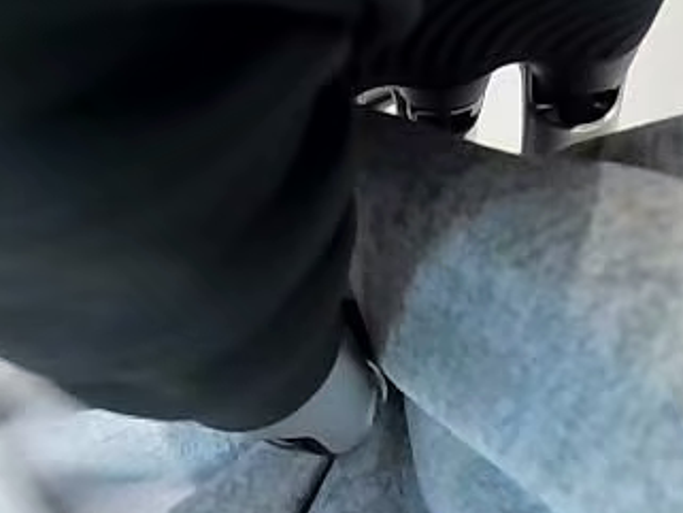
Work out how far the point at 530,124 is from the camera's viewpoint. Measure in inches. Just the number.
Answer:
4.9
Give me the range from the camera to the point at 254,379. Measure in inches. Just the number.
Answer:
3.2
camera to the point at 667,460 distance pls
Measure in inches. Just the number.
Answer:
3.0
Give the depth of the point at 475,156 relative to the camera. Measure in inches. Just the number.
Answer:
4.1
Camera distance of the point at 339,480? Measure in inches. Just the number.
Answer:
4.1
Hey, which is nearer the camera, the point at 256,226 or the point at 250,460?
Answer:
point at 256,226
